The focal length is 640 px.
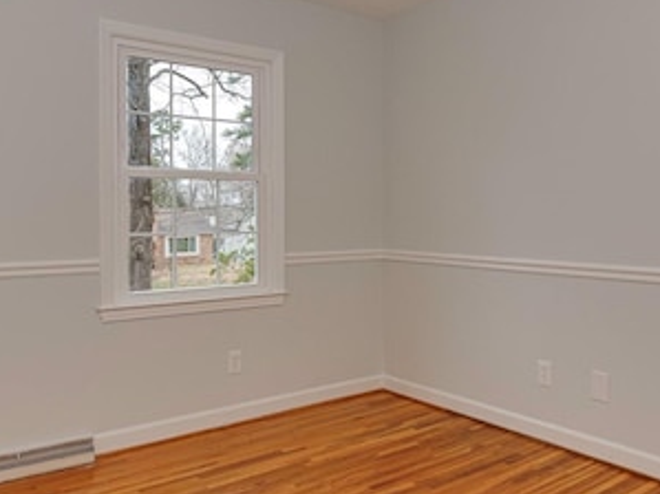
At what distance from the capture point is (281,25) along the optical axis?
12.5ft

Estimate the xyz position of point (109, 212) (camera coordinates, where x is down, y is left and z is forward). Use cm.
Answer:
(-18, 112, 332)

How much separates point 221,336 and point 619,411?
2.10 meters

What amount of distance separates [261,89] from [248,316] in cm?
135

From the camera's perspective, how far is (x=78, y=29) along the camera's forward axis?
3.17 metres

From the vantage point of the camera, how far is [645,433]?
2.84 m

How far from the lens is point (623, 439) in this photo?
2.93m

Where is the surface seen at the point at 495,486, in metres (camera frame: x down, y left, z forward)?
(1.04, -0.73, 2.81)

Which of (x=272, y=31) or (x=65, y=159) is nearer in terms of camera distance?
(x=65, y=159)

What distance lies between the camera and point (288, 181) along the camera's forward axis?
3.89 m

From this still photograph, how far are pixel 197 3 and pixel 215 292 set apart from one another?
1613 millimetres

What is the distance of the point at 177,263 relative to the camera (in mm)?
3606

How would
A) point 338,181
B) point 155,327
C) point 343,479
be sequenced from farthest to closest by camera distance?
1. point 338,181
2. point 155,327
3. point 343,479

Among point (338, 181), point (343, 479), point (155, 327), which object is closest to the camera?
point (343, 479)

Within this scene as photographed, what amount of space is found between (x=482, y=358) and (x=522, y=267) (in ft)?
1.97

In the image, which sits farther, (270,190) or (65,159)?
(270,190)

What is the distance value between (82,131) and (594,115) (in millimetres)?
2508

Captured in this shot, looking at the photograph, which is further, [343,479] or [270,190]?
[270,190]

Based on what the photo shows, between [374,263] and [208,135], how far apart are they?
1404 mm

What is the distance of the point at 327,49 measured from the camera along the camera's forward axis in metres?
4.01

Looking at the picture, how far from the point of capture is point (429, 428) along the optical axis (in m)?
3.55

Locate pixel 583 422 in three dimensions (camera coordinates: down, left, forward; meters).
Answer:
(0.85, -1.24, 3.10)

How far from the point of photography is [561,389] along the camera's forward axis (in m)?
3.20
